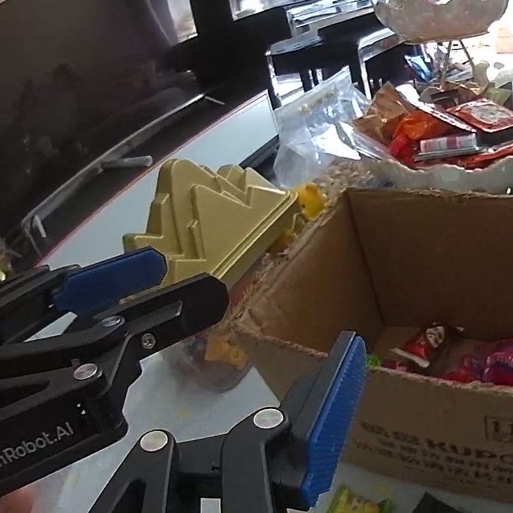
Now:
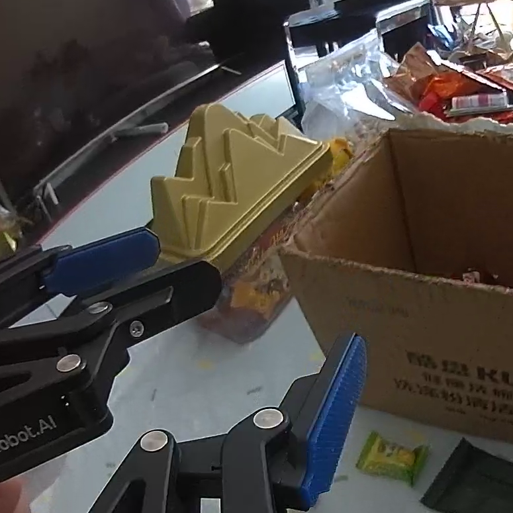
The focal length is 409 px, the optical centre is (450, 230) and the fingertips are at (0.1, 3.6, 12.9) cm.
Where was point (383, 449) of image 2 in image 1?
[350, 502]
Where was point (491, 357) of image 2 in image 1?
[439, 431]
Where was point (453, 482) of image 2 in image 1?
out of view
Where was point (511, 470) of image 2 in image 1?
out of view
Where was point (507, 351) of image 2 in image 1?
[452, 426]
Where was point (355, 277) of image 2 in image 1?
[302, 358]
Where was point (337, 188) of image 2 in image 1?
[293, 257]
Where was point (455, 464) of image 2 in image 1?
out of view
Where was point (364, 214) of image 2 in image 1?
[323, 277]
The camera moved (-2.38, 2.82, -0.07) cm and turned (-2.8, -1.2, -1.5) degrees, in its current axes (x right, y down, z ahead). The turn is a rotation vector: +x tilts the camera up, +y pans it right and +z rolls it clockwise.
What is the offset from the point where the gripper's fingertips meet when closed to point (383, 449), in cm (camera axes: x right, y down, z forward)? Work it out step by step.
In image 1: (350, 502)
Lens distortion: too large to triangulate
Estimated depth ≈ 24.1 cm
Right of the camera ≈ -4.4 cm
Down from the camera ≈ 14.6 cm
Offset = (right, down, depth) - fingertips = (-4.4, 14.6, 24.1) - (0.1, 3.6, 12.9) = (-4.5, 11.0, 11.2) cm
If I closed now, would that point be between the fingertips? no
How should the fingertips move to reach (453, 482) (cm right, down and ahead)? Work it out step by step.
In image 1: out of view, so can't triangulate
Estimated depth ≈ 22.3 cm
Right of the camera ≈ 0.2 cm
Down from the camera ≈ 15.9 cm
Offset = (right, down, depth) - fingertips = (0.2, 15.9, 22.3) - (0.1, 3.6, 12.9) = (0.1, 12.3, 9.4) cm
If I closed now, would that point be between the fingertips? no
